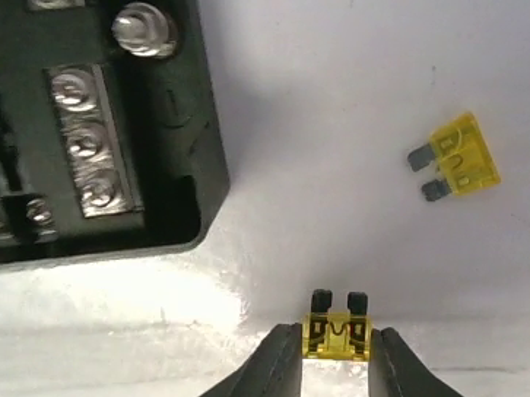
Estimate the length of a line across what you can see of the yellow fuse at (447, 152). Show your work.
Actual span ≈ 1.7 cm
Edge pixels: (437, 130), (466, 192)
Span in pixels = √((466 - 437)² + (192 - 130)²) = 68 px
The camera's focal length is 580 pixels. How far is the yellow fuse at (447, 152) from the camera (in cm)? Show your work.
Depth = focal length × actual span / span in pixels = 580 × 1.7 / 68 = 14.5 cm
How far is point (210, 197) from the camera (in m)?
0.125
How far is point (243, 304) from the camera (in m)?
0.158
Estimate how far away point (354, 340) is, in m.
0.149
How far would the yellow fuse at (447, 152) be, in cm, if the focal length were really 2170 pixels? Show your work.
Depth = focal length × actual span / span in pixels = 2170 × 1.7 / 68 = 54.2 cm
